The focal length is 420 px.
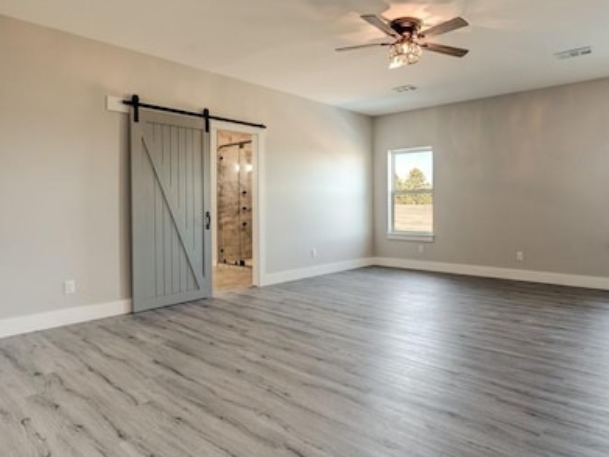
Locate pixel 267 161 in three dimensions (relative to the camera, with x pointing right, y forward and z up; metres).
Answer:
(-0.50, 6.18, 1.00)

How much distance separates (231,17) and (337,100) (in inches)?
125

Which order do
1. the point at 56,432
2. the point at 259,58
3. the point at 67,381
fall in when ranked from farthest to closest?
the point at 259,58
the point at 67,381
the point at 56,432

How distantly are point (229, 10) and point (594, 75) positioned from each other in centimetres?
468

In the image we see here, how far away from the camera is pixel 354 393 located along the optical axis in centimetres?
262

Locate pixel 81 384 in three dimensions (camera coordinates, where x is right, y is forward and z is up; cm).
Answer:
(-143, 304, -101)

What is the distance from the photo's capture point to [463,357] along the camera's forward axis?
3.08 metres

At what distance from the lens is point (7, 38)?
4046mm

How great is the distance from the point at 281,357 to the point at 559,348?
7.27 ft

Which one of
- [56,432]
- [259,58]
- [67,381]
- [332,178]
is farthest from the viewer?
[332,178]

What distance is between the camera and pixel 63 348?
12.4 feet

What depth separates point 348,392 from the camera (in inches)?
104

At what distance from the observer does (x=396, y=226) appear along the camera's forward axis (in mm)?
7710

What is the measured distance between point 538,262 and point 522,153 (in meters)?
1.65

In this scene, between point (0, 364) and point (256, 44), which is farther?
point (256, 44)

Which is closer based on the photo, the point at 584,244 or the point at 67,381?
the point at 67,381

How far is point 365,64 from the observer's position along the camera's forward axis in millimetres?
4847

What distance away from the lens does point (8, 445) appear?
234 cm

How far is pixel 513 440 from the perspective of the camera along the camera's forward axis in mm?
1992

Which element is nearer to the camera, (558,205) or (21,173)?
(21,173)

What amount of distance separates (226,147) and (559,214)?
20.9ft

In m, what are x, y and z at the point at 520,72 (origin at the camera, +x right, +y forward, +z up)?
(2.81, 4.91, 2.02)

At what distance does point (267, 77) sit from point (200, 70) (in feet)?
2.75
